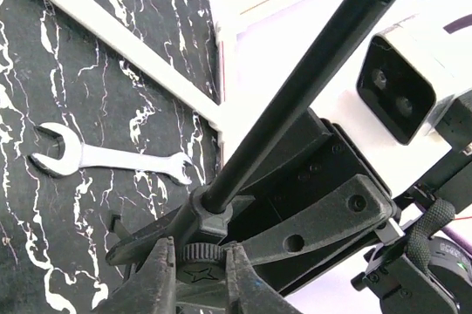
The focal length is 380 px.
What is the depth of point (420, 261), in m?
0.238
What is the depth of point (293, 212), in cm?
20.3
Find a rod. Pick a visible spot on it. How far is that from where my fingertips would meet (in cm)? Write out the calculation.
Where the fingertips would meet: pixel (201, 250), depth ≈ 14.9 cm
Rod: pixel (305, 89), depth ≈ 11.8 cm
Forward = object depth − fingertip depth = 11.8 − 14.9 = -3.1 cm
Right of the fingertips ≈ 3.3 cm
Down from the fingertips ≈ -5.4 cm
Total distance = √(forward² + right² + down²) = √((-3.1)² + 3.3² + (-5.4)²) = 7.0 cm
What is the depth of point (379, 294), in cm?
25.7
